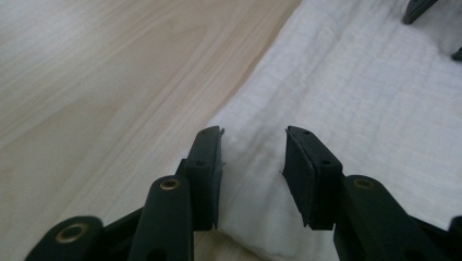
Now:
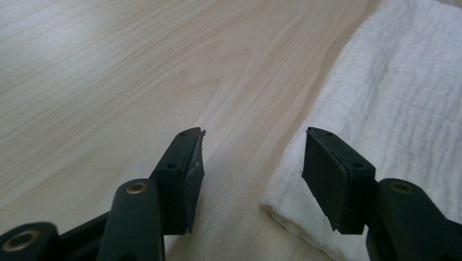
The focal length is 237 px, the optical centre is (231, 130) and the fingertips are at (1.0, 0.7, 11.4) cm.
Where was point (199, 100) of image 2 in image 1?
[188, 45]
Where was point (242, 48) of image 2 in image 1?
out of view
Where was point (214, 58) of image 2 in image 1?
[200, 6]
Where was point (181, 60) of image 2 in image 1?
[168, 9]
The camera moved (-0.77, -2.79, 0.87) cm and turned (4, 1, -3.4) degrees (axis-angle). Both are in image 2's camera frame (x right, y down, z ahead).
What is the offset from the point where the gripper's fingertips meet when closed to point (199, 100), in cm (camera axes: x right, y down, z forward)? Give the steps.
In image 1: (188, 45)
Lens distortion: small
Corrected for the turn = (188, 45) rotated by (-4, -1, 3.4) degrees = (189, 61)
Shift in y = 61 − 100 = -39 px
Pixels from centre = 61 − 130 = -69 px
Depth = (focal length × move down − pixels from centre × move ahead) / shift = (237 × (-2.79) − (-69) × 0.87) / (-39) = (-661.23 − (-60.03)) / (-39) = -601.2 / (-39) = 15.4 cm
Right of the camera = (x − centre x) × depth / focal length = (199 − 231) × 15.4 / 237 = -2.1 cm
Down from the camera = (y − centre y) × depth / focal length = (100 − 130) × 15.4 / 237 = -1.9 cm
From the fingertips = (right, down, depth) − fingertips = (-2.1, -1.9, 15.4) − (1.0, 0.7, 11.4) = (-3.1, -2.6, 4.0) cm
Would closing now pinch that exact spot? no
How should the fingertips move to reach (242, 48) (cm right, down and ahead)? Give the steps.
In image 1: out of view, so can't triangulate
Estimated depth ≈ 17.8 cm
Right of the camera = (x − centre x) × depth / focal length = (242 − 231) × 17.8 / 237 = 0.8 cm
Down from the camera = (y − centre y) × depth / focal length = (48 − 130) × 17.8 / 237 = -6.2 cm
From the fingertips = (right, down, depth) − fingertips = (0.8, -6.2, 17.8) − (1.0, 0.7, 11.4) = (-0.2, -6.9, 6.4) cm
Would closing now pinch that exact spot? no
